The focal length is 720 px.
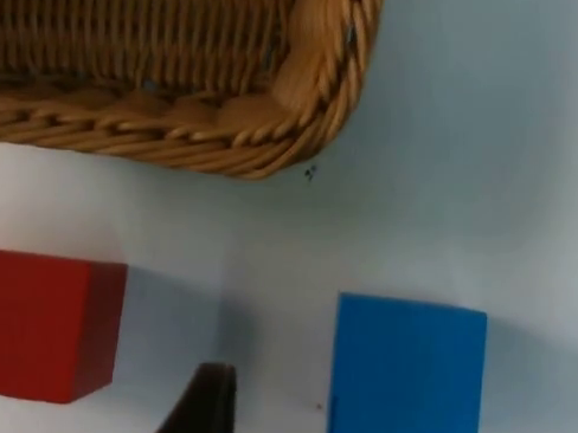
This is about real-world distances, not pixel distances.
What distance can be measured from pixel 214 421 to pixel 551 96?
239 mm

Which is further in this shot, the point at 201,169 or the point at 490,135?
the point at 490,135

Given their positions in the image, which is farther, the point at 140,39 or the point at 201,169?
the point at 140,39

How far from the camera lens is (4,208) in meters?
0.299

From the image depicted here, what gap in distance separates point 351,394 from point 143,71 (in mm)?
149

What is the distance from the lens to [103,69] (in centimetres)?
28.9

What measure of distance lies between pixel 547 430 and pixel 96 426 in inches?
6.94

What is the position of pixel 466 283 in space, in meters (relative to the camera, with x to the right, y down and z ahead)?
(0.069, 0.026, 0.287)

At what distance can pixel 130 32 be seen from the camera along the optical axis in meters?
0.290

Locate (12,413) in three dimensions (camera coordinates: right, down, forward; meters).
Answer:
(-0.113, 0.080, 0.292)

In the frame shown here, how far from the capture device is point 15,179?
30.0 cm

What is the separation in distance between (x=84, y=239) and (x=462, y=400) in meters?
0.161

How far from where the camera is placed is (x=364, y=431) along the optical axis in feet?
0.778

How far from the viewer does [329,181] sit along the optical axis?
293 mm

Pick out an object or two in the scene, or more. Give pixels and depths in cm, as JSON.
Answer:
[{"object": "blue cube", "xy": [406, 377], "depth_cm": 23.7}]

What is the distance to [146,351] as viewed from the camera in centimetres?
29.1

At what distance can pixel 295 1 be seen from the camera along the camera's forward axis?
286 mm
